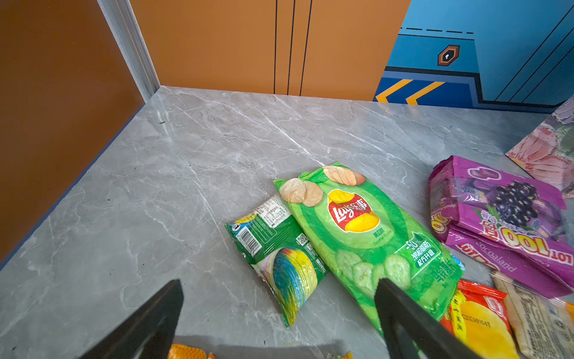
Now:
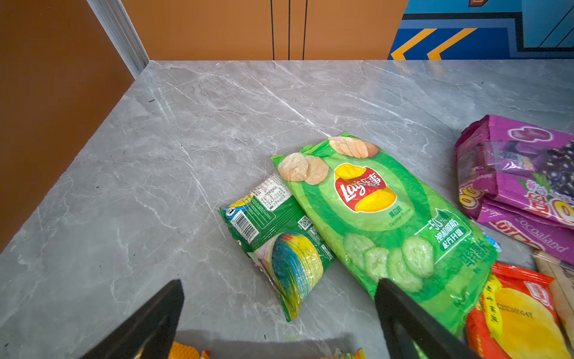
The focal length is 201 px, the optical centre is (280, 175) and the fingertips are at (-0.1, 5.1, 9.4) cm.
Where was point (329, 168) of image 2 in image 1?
[323, 193]
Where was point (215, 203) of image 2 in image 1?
[220, 219]
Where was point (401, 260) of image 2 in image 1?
[383, 274]
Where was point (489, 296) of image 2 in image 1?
[455, 307]
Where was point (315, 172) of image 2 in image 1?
[311, 195]
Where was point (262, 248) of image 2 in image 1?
[265, 261]
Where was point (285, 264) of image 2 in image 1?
[284, 276]
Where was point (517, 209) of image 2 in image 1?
[475, 234]
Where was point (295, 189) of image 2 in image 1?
[295, 210]
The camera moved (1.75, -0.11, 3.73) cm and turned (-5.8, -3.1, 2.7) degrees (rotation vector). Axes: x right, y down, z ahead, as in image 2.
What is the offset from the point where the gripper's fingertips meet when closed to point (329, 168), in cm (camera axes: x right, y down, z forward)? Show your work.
Same point in image 1: (323, 193)
Lens distortion: small
Without the rotation = (323, 193) rotated by (5.8, 3.1, -2.7) degrees = (335, 170)
Parallax in x = 335 - 329 = 6 px, too small to triangulate
Estimated depth: about 25.3 cm
Right of the camera = (x - centre x) * depth / focal length = (329 - 280) * 25.3 / 201 = 6.2 cm
Down from the camera = (y - centre y) * depth / focal length = (168 - 175) * 25.3 / 201 = -0.9 cm
Offset = (right, down, depth) - fingertips = (6.2, -0.9, 25.3) - (-0.1, 5.1, 9.4) = (6.3, -6.0, 15.9) cm
Between the fingers? no
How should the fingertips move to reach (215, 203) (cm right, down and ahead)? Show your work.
Same point in image 1: (220, 219)
Lens distortion: small
Without the rotation = (220, 219) rotated by (5.8, 3.1, -2.7) degrees = (234, 200)
Parallax in x = 234 - 215 = 19 px
Pixels from centre = 234 - 280 = -46 px
Depth = (focal length * move right - pixels from centre * move ahead) / parallax = (201 * 1.75 - (-46) * 3.73) / 19 = (351.75 - (-171.58)) / 19 = 523.33 / 19 = 27.5 cm
Right of the camera: about -8.9 cm
Down from the camera: about 3.5 cm
Offset = (right, down, depth) - fingertips = (-8.9, 3.5, 27.5) - (-0.1, 5.1, 9.4) = (-8.8, -1.6, 18.1) cm
Between the fingers? no
